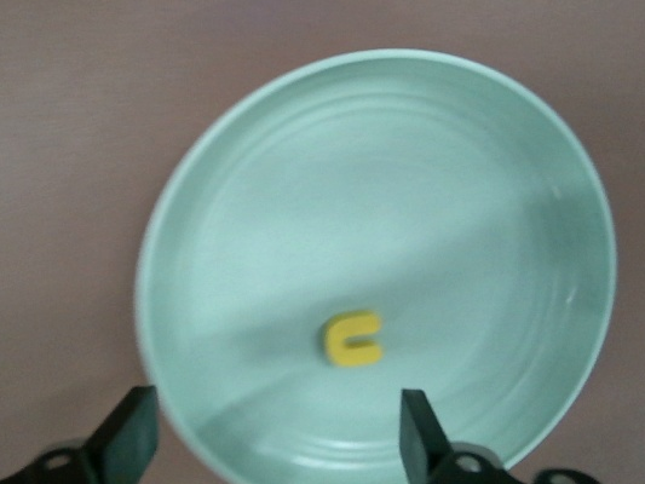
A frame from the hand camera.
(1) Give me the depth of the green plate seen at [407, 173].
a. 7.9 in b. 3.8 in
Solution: a. 7.9 in
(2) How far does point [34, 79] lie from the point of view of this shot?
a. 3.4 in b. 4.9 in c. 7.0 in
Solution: c. 7.0 in
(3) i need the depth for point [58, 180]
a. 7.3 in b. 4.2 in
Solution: a. 7.3 in
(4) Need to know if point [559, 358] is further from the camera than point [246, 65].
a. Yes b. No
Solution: a. Yes
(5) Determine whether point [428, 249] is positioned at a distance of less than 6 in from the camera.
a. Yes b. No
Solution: b. No
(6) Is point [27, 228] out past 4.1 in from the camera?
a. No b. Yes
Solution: b. Yes
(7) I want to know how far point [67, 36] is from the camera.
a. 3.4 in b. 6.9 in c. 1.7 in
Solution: b. 6.9 in
